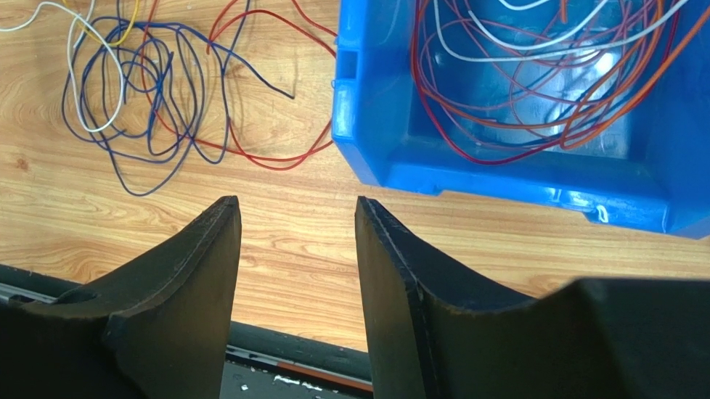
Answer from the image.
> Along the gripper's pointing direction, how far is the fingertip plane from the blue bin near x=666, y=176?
45 millimetres.
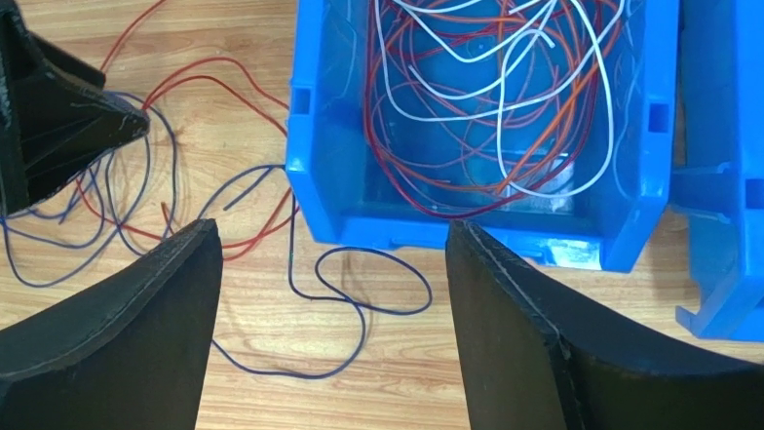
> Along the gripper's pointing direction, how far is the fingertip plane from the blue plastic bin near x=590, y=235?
80 millimetres.
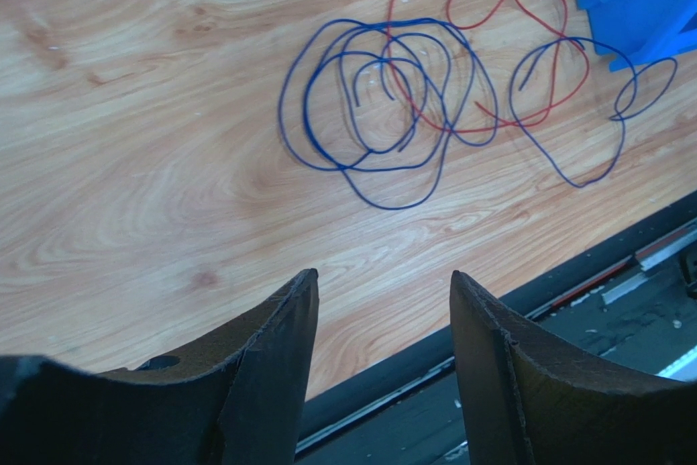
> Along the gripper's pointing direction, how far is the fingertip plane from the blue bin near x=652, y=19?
249 millimetres.
